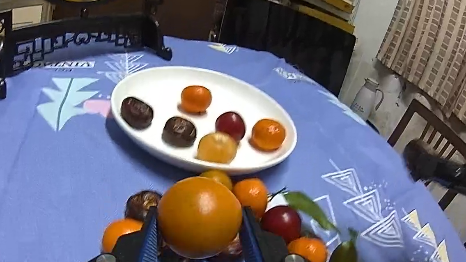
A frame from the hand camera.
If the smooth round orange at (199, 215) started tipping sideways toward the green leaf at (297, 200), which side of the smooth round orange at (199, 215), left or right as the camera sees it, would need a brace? Right.
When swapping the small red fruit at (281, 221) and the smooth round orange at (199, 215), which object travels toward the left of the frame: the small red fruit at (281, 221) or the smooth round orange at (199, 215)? The small red fruit.
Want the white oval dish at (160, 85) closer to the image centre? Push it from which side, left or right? Left.
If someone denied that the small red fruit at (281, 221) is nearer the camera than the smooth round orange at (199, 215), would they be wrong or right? Right.
